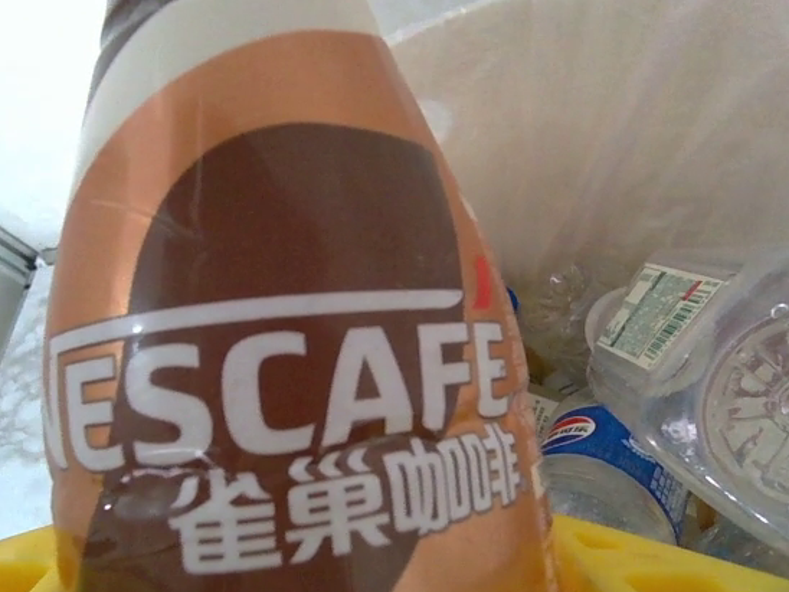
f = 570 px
Suppose the brown-and-orange Nescafe bottle @ 297,402 stays put and the blue-labelled bottle @ 606,441 gets nudged toward it. Seen from the camera, does the blue-labelled bottle @ 606,441 slide left or right?
left
With depth measured from the camera, does `depth(the brown-and-orange Nescafe bottle @ 297,402) > depth(the blue-labelled bottle @ 606,441)` hold?
no
Wedging a spacer between the blue-labelled bottle @ 606,441 and the brown-and-orange Nescafe bottle @ 297,402, should it be placed just left or right of the brown-and-orange Nescafe bottle @ 297,402 in the image?
right
